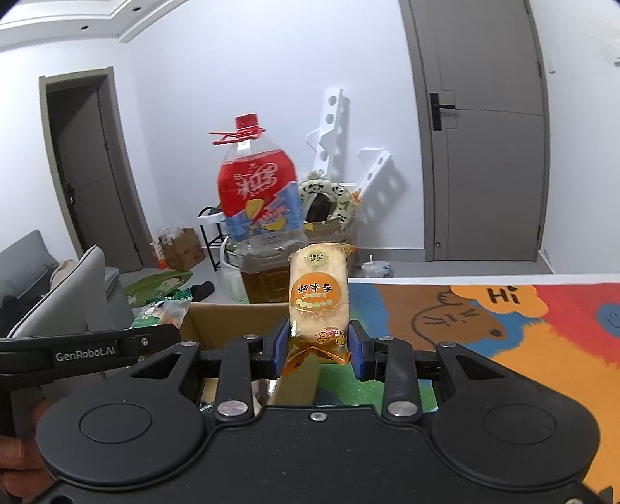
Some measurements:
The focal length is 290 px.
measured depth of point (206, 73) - 169.4 cm
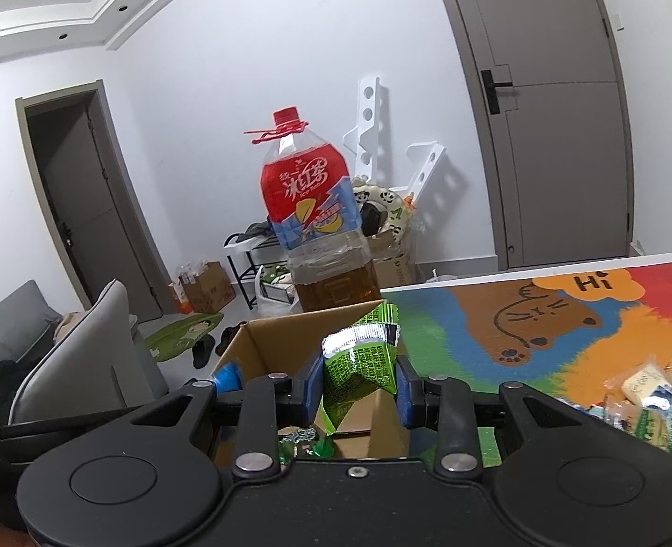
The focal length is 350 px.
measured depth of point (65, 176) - 219.6 cm
